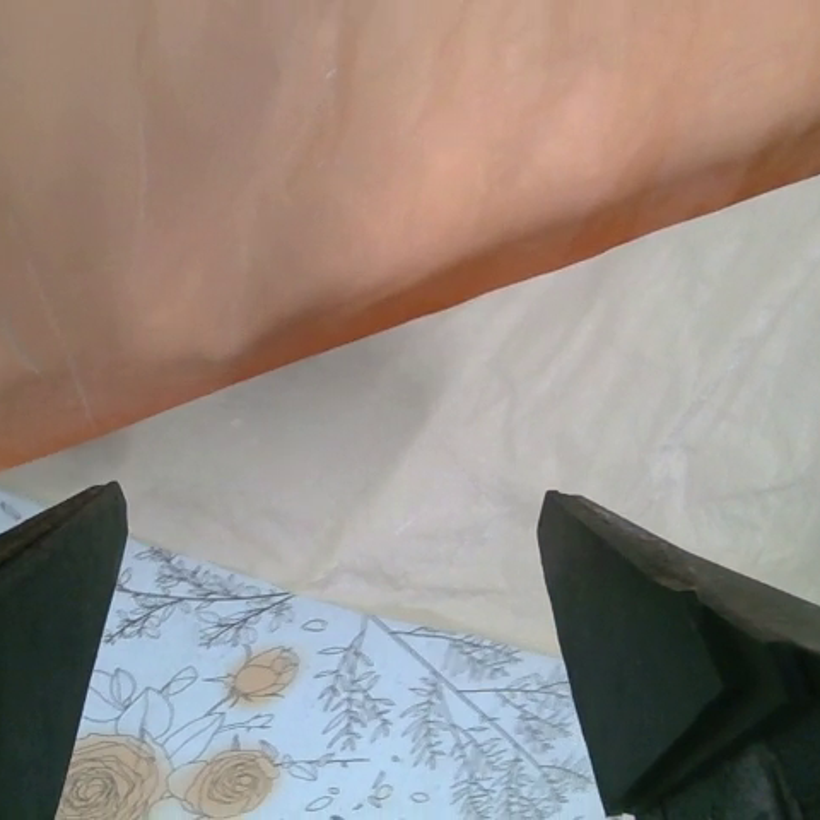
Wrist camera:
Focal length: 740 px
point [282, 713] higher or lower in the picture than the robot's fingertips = lower
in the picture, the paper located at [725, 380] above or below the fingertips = above
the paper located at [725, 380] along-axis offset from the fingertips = 7.7 centimeters
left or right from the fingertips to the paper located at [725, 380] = right
